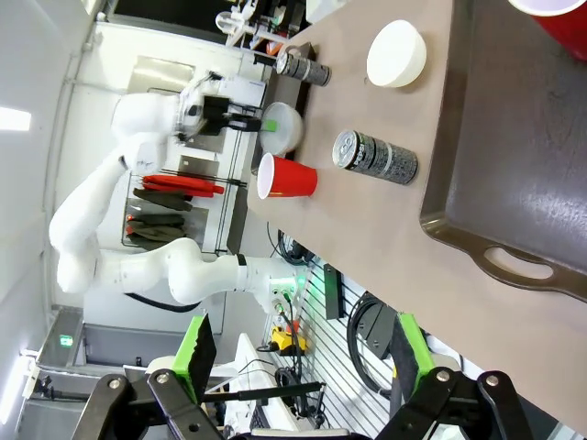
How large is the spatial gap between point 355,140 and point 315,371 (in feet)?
2.33

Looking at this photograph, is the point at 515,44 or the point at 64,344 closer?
the point at 515,44

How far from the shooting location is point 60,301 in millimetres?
3711

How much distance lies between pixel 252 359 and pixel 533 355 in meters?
1.02

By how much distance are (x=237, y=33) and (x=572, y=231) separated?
295.7 cm

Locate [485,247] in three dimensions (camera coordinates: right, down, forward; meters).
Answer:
(0.202, 0.021, 0.321)

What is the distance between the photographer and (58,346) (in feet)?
10.66

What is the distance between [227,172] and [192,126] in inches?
148.77

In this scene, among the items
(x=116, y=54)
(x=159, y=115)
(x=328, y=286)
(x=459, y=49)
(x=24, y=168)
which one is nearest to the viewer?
(x=459, y=49)

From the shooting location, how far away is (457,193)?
0.37 m

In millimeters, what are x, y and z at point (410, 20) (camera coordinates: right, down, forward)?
(190, -351, 467)

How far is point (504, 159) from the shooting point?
1.021ft

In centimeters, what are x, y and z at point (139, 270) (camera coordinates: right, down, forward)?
(-43.8, 12.0, 84.6)

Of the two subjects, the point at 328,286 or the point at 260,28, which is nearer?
the point at 328,286

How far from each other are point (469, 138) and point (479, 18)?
0.17 meters

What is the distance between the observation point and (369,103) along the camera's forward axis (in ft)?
1.84

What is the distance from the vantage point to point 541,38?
254 millimetres

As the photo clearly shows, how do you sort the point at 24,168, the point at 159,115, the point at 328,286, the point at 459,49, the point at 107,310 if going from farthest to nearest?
1. the point at 107,310
2. the point at 24,168
3. the point at 328,286
4. the point at 159,115
5. the point at 459,49

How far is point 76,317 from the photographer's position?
12.205ft

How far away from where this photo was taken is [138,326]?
4180 mm

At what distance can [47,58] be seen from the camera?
7.369 ft

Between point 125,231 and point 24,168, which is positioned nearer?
point 24,168

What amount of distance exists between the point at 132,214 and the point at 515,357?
4.48 m
